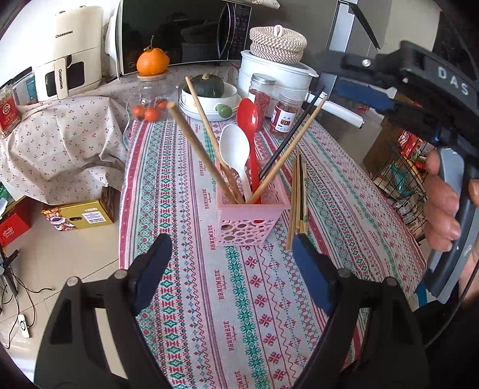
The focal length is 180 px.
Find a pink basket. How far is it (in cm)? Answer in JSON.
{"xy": [242, 224], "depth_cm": 21.3}
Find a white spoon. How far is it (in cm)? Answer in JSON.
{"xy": [233, 141], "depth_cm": 20.5}
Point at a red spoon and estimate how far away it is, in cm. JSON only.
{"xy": [247, 114], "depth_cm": 20.5}
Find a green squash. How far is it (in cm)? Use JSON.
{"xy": [208, 85], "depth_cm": 40.5}
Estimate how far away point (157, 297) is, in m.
0.19
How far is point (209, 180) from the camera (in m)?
0.33
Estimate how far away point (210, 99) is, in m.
0.40
